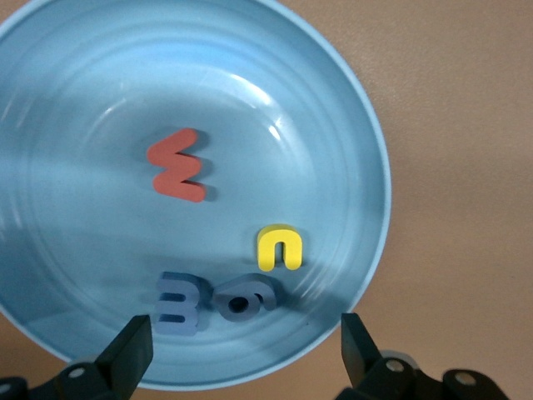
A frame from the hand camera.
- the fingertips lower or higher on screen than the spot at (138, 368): higher
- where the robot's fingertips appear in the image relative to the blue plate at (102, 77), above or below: below
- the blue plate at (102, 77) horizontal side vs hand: left
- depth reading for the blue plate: 146 mm
